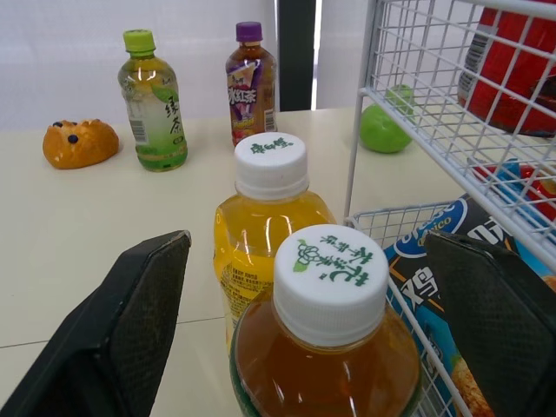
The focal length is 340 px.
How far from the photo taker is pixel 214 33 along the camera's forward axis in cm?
62.9

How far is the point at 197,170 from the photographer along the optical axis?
43.7cm

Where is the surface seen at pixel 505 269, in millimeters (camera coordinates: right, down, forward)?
(46, 13, 69)

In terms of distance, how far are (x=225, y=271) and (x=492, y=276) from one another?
0.350ft

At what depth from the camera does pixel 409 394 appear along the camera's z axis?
9.5 centimetres

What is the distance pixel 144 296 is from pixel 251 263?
73 millimetres

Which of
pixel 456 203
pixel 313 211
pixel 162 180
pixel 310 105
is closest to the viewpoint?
pixel 313 211

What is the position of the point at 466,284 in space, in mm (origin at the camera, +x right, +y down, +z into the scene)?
(44, 18, 80)

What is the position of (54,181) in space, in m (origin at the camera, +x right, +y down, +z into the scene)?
(-0.279, -0.034, 0.419)

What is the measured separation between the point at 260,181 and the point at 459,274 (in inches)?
2.94

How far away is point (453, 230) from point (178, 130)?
33.5 centimetres

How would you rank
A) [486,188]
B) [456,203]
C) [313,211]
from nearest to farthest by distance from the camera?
1. [486,188]
2. [313,211]
3. [456,203]

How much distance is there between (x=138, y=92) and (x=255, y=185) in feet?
1.02

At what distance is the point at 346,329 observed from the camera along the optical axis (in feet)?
0.27

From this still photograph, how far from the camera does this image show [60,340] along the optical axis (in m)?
0.06

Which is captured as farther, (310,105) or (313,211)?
(310,105)

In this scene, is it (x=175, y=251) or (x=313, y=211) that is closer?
(x=175, y=251)

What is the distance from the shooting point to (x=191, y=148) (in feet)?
1.58

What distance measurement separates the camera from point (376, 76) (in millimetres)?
197

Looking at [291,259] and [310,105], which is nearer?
[291,259]

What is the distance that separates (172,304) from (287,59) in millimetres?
664

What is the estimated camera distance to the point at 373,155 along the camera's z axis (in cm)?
46.0

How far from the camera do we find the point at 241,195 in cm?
14.2
